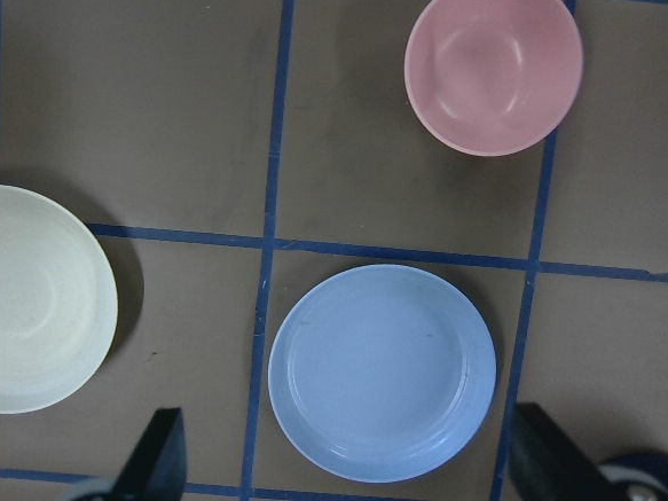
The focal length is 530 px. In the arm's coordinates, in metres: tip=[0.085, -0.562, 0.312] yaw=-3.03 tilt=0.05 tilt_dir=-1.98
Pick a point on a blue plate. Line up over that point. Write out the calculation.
Blue plate: pixel (382, 372)
Spot straight below the gripper: (312, 269)
Error right in the image ~ 0.061 m
Error up in the image ~ -0.096 m
Image right, in the arm's axes = (cos(yaw), sin(yaw)) = (cos(-3.03), sin(-3.03)) = (-0.994, -0.111)
Image up, in the arm's axes = (-sin(yaw), cos(yaw)) = (0.111, -0.994)
Move = error right * image right + error up * image up = 0.061 * (-0.994, -0.111) + (-0.096) * (0.111, -0.994) = (-0.071, 0.089) m
New position = tip + move = (0.085, -0.562) + (-0.071, 0.089) = (0.014, -0.473) m
Distance to move = sqrt((-0.071)**2 + 0.089**2) = 0.114 m
Lined up before moving (within 0.02 m)? 0.114 >= 0.02, so no
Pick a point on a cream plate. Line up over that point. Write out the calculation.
Cream plate: pixel (14, 298)
Spot straight below the gripper: (312, 269)
Error right in the image ~ -0.264 m
Error up in the image ~ -0.019 m
Image right, in the arm's axes = (cos(yaw), sin(yaw)) = (cos(-3.03), sin(-3.03)) = (-0.994, -0.111)
Image up, in the arm's axes = (-sin(yaw), cos(yaw)) = (0.111, -0.994)
Move = error right * image right + error up * image up = -0.264 * (-0.994, -0.111) + (-0.019) * (0.111, -0.994) = (0.260, 0.048) m
New position = tip + move = (0.085, -0.562) + (0.260, 0.048) = (0.345, -0.514) m
Distance to move = sqrt(0.260**2 + 0.048**2) = 0.264 m
Lined up before moving (within 0.02 m)? 0.264 >= 0.02, so no
